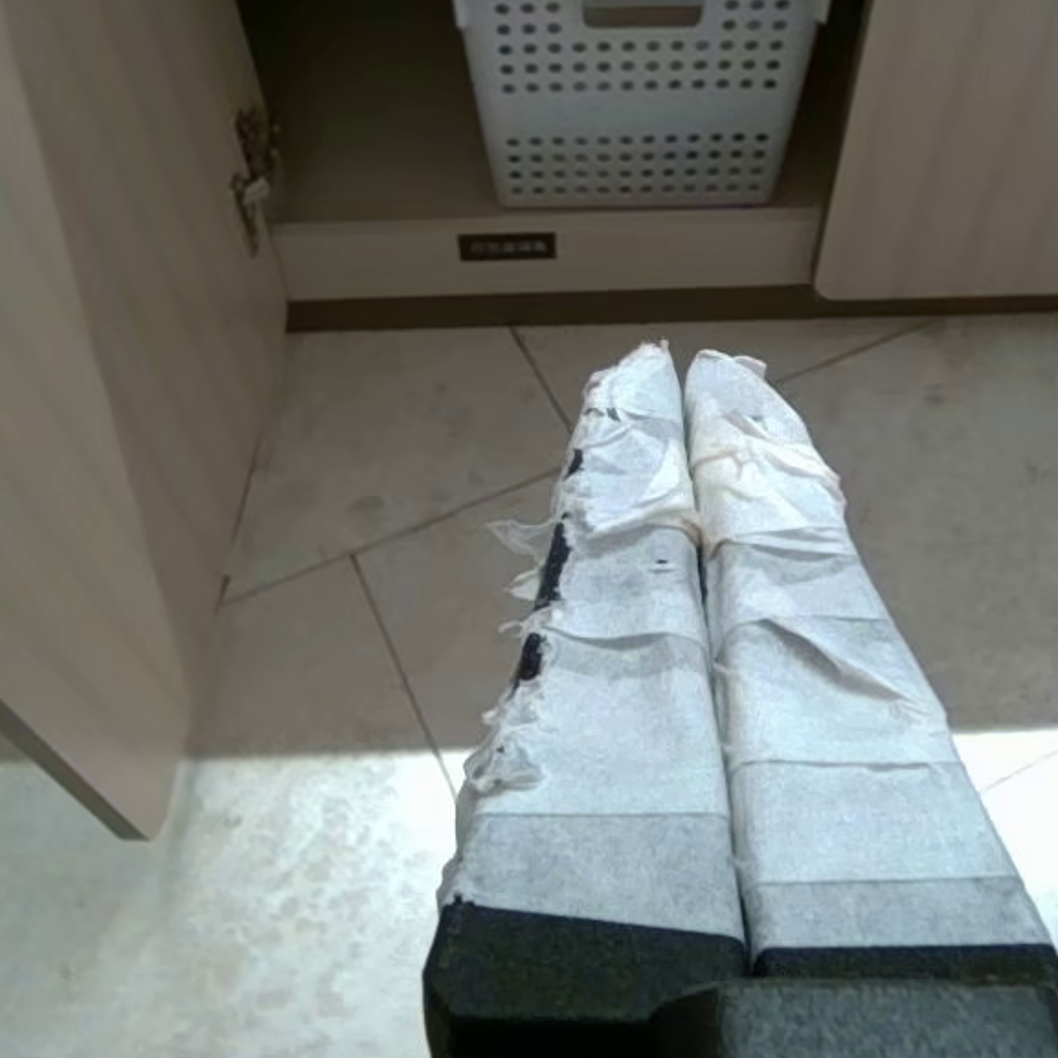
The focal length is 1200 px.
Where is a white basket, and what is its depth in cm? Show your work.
Position in the image: (640, 72)
Edges: (473, 79), (826, 12)
Size in pixels = sqrt((826 - 473)^2 + (79 - 12)^2) = 359 px
Real size ≈ 24.2 cm
Depth = focal length * real size / size in pixels = 1200 * 24.2 / 359 = 80.9 cm
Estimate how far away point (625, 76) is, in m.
0.82
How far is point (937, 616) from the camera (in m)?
0.81
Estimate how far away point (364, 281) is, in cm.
90.6
